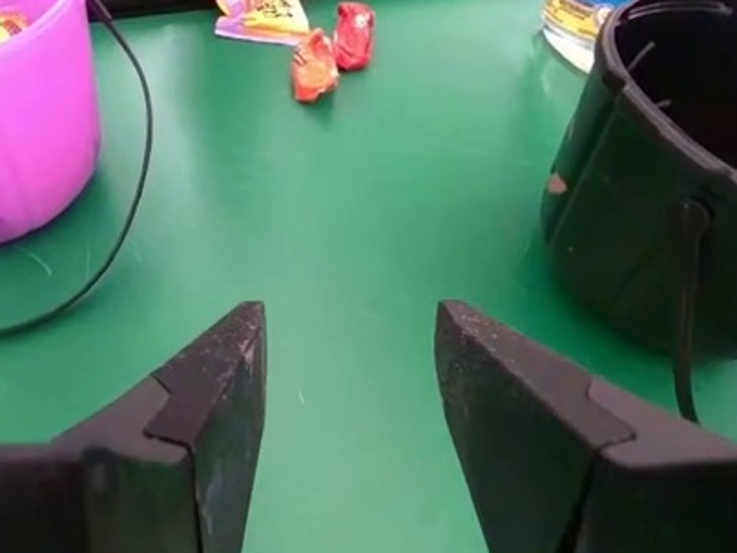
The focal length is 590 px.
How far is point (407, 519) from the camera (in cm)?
26.4
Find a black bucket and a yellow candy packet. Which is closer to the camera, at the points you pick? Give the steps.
Black bucket: at (710, 201), depth ~ 23.2 cm
Yellow candy packet: at (265, 17), depth ~ 50.0 cm
Compare the depths: 23.2 < 50.0
Closer to the camera: black bucket
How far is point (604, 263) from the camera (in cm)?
30.0
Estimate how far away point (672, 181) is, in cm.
24.2
